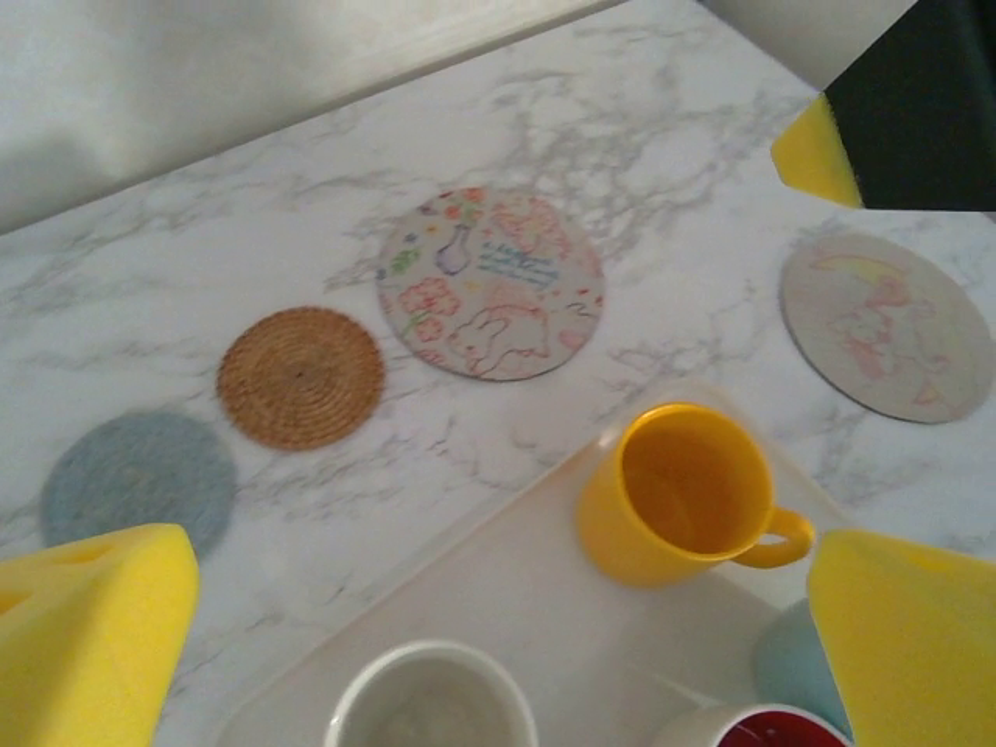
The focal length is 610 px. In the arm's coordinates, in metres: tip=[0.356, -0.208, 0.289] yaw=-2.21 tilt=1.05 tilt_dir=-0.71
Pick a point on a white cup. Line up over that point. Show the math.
White cup: at (431, 708)
Going straight down, the gripper lands at: (449, 664)
Gap right in the image ≈ -0.005 m
Gap up in the image ≈ -0.015 m
Image right, in the arm's axes = (cos(yaw), sin(yaw)) = (cos(-2.21), sin(-2.21)) = (-0.597, -0.803)
Image up, in the arm's axes = (-sin(yaw), cos(yaw)) = (0.803, -0.597)
Move = gap right * image right + gap up * image up = -0.005 * (-0.597, -0.803) + (-0.015) * (0.803, -0.597) = (-0.009, 0.013) m
Goal = tip + move = (0.356, -0.208) + (-0.009, 0.013) = (0.347, -0.195) m
Distance to move = sqrt((-0.009)^2 + 0.013^2) = 0.016 m
Lined up before the move (within 0.02 m)? 0.016 < 0.02, so yes
